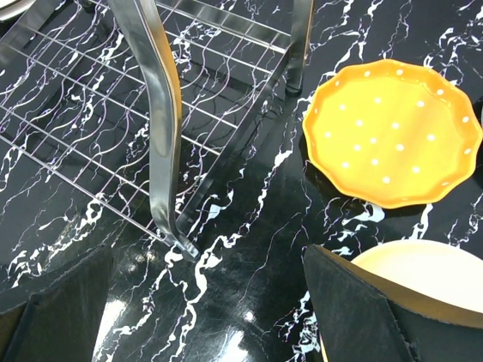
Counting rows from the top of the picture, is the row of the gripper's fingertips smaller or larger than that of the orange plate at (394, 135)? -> Larger.
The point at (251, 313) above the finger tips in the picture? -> Nope.
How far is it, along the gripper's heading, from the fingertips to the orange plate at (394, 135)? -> Roughly 24.8 centimeters.
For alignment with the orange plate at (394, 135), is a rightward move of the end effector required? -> Yep.
